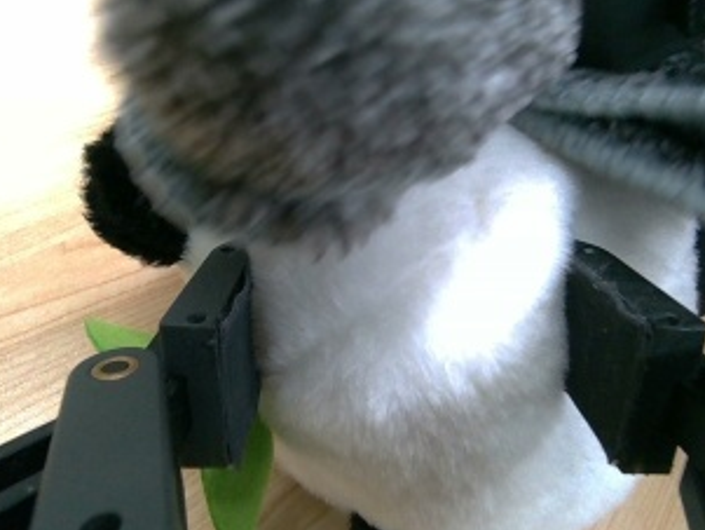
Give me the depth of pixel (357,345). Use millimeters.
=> about 96 millimeters
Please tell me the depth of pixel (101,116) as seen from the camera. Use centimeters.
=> about 18.8 centimeters
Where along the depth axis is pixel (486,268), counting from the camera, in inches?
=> about 3.7 inches
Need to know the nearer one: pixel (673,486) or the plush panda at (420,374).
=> the plush panda at (420,374)
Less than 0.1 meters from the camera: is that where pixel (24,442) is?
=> yes
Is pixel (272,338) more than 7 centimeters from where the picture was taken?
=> yes
